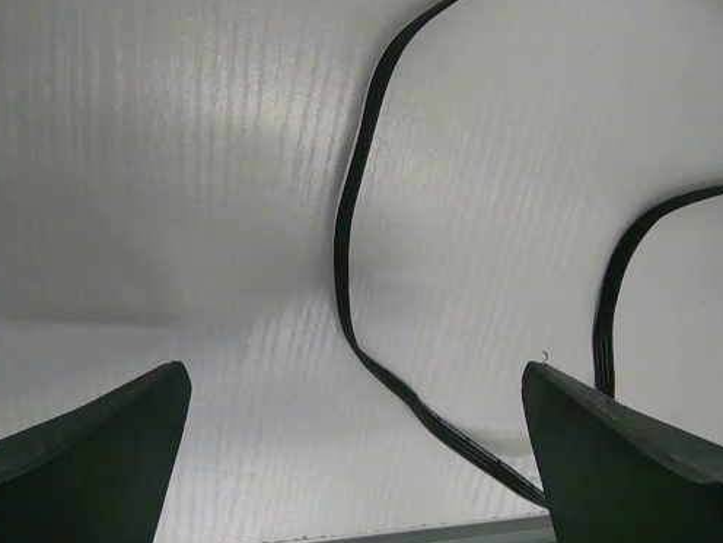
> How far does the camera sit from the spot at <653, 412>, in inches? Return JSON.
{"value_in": 10.0}
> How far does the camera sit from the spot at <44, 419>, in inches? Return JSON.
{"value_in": 6.1}
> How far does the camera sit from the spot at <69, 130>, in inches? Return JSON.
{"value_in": 5.4}
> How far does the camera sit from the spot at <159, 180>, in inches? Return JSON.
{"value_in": 5.9}
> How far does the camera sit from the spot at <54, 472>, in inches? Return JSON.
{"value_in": 3.3}
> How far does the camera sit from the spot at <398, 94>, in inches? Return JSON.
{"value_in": 6.6}
